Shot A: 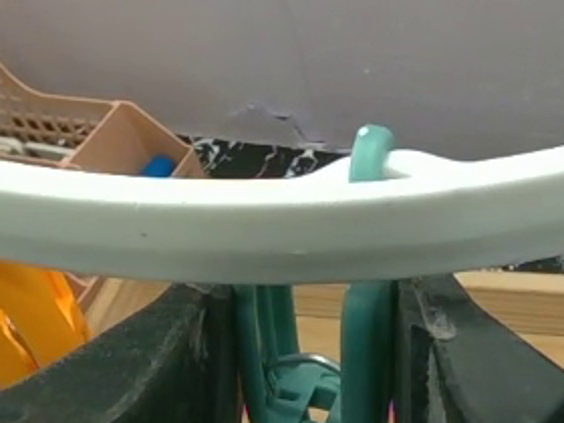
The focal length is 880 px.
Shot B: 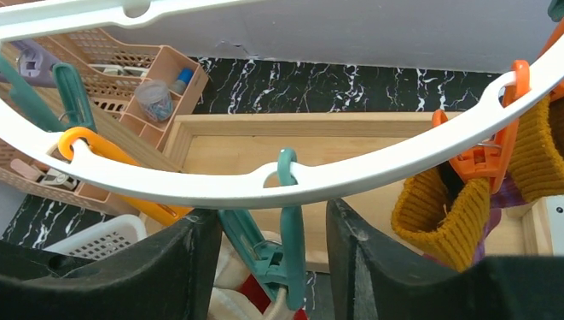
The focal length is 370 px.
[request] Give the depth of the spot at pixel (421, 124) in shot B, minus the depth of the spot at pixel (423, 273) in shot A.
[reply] 0.441 m
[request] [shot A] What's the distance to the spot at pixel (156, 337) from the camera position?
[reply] 0.098 m
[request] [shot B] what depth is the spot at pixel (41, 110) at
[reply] 0.150 m
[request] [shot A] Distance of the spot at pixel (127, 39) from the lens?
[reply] 0.830 m
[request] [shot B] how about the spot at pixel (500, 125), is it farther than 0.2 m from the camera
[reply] Nope
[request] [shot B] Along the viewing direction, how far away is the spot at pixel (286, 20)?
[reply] 0.661 m
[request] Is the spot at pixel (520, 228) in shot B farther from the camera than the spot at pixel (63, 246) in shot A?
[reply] Yep
